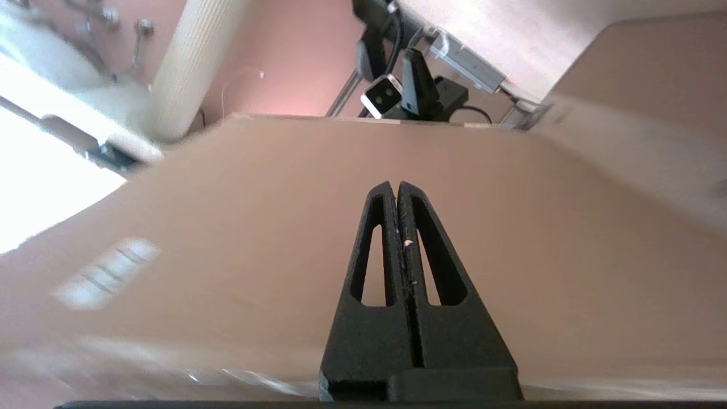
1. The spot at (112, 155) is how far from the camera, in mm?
The depth is 1081 mm.
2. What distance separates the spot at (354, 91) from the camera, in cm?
About 155 cm.
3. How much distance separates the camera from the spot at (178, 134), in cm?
Roughly 136 cm.
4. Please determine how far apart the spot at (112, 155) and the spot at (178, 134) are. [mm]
~308 mm
